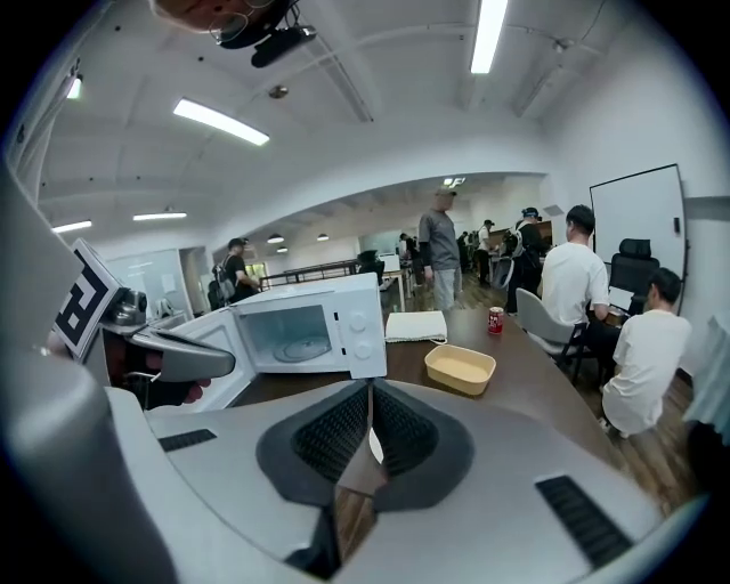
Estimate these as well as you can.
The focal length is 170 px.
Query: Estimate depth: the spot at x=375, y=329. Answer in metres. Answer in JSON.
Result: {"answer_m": 0.372}
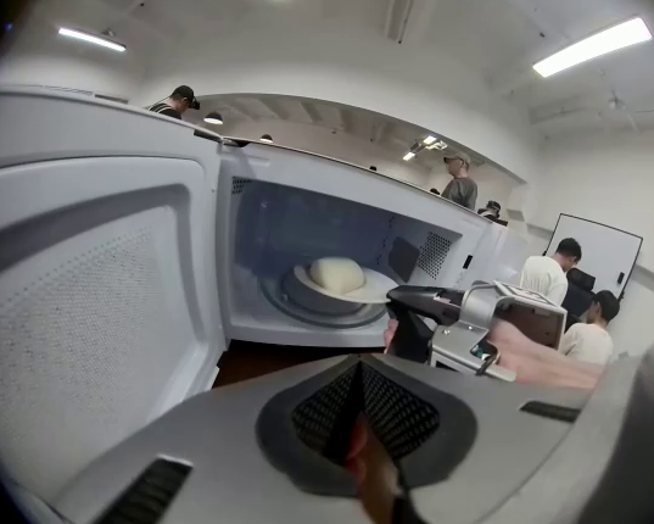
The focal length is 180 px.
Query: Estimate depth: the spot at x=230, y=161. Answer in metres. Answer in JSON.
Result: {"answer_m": 0.142}
